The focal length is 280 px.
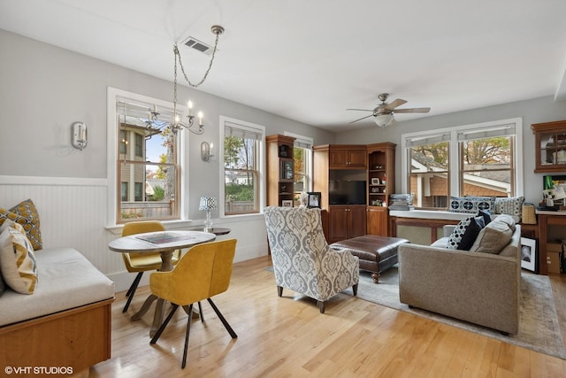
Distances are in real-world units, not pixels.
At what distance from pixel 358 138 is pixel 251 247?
12.4 ft

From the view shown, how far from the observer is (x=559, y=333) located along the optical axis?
7.67ft

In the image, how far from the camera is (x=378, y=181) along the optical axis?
20.0 feet

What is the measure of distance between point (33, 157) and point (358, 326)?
3561 mm

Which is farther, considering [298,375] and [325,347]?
[325,347]

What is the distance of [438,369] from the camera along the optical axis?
1889mm

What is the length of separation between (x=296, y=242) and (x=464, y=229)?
1.59 meters

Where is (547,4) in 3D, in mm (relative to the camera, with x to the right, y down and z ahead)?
(2159, -1499, 2301)

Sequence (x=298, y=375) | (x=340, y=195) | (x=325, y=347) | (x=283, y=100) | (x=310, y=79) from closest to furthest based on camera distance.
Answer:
(x=298, y=375)
(x=325, y=347)
(x=310, y=79)
(x=283, y=100)
(x=340, y=195)

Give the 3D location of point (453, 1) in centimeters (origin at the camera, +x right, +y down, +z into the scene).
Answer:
(137, -151, 227)

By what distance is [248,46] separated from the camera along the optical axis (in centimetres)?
299

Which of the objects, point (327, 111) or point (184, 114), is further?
point (327, 111)

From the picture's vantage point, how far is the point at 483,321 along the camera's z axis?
238 centimetres

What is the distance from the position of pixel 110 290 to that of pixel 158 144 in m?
2.47

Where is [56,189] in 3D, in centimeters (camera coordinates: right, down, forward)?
(-239, 0, 298)

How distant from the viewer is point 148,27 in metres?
2.63

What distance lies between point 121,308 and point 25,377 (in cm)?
132

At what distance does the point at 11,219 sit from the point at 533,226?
20.5 feet

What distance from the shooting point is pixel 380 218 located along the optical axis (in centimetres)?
580

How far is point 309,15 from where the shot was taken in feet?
8.06

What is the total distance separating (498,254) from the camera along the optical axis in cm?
240

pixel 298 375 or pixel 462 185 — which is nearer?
pixel 298 375

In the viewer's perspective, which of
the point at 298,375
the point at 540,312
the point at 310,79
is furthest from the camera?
the point at 310,79
